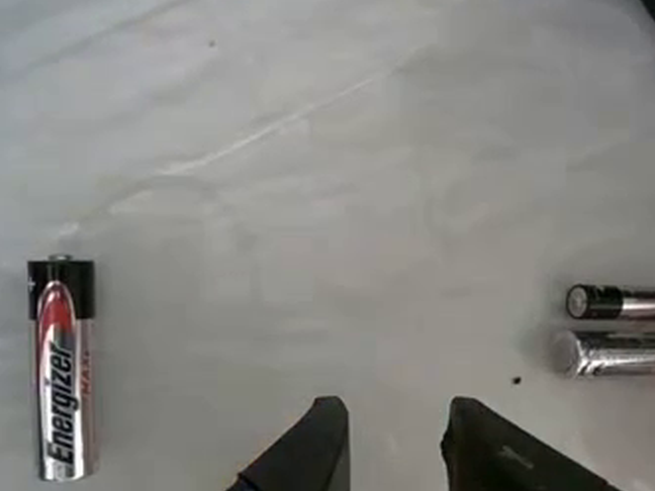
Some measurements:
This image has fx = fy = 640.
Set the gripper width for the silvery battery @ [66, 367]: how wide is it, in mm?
Around 12 mm across.
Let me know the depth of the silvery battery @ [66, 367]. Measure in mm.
Somewhere near 148 mm.
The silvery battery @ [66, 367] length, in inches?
2.1 in end to end.
